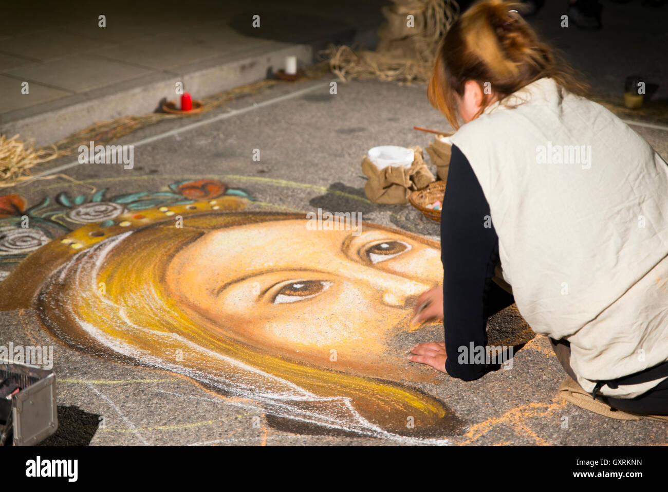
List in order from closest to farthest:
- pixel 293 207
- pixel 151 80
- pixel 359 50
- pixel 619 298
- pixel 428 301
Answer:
pixel 619 298 < pixel 428 301 < pixel 293 207 < pixel 151 80 < pixel 359 50

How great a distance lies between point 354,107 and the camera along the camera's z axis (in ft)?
16.8

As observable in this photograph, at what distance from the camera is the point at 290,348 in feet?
7.98

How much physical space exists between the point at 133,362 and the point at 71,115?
255 centimetres

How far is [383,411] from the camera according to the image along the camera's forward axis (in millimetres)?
2129

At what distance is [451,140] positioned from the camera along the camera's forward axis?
5.90 feet

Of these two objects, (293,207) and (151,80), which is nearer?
(293,207)

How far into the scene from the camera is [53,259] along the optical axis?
2.95 m

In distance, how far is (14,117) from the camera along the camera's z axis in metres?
4.11

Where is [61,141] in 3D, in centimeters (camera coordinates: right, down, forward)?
(-169, -65, 432)

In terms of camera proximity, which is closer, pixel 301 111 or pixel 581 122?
pixel 581 122

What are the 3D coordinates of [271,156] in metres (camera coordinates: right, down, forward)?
(-0.38, -0.54, 4.20)

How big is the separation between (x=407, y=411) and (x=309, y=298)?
74 centimetres

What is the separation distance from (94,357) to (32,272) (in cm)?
69

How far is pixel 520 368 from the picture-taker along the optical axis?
7.72 feet

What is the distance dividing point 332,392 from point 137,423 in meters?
0.60

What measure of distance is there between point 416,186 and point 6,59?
3.44 metres

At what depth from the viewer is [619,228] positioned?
1727mm

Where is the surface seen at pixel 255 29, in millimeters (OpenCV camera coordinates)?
(-715, -1975, 6371)

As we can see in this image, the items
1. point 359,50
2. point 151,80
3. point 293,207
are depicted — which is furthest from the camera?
point 359,50

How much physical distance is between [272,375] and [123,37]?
457 cm

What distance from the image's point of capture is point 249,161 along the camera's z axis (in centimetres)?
411

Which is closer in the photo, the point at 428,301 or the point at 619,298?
the point at 619,298
